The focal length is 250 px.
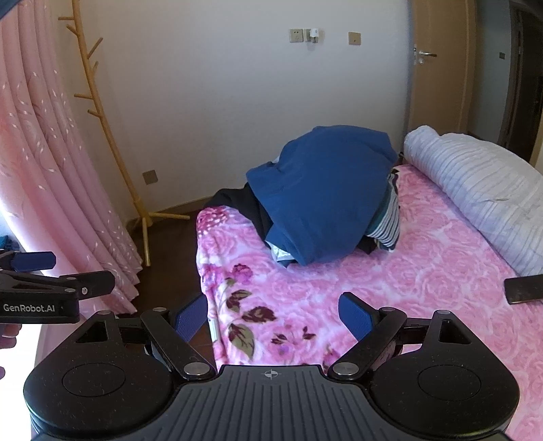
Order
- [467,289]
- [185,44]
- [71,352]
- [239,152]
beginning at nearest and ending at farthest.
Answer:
1. [71,352]
2. [467,289]
3. [185,44]
4. [239,152]

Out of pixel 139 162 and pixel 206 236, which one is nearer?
pixel 206 236

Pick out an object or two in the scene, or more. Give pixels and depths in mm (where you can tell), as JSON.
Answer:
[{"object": "rolled striped quilt", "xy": [475, 183], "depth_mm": 572}, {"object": "wooden coat stand", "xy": [112, 135]}]

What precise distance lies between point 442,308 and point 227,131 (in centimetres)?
134.5

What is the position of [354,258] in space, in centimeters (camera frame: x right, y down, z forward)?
(20.8, 5.3, 57.1)

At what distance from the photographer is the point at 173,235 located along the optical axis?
1.48m

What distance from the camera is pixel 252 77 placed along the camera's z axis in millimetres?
1207

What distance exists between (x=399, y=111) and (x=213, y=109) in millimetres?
1338

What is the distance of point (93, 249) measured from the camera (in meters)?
0.82

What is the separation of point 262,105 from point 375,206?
3.636 feet

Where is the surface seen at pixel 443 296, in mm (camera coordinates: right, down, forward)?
(408, 139, 467)

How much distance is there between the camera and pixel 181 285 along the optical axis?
1219 mm

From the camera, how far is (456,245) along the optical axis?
0.56 metres

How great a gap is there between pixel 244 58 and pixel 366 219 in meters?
1.17

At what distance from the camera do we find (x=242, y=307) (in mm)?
499

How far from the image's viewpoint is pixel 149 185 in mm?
1427

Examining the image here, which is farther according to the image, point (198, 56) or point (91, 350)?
point (198, 56)

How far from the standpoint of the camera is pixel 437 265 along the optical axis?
528 mm
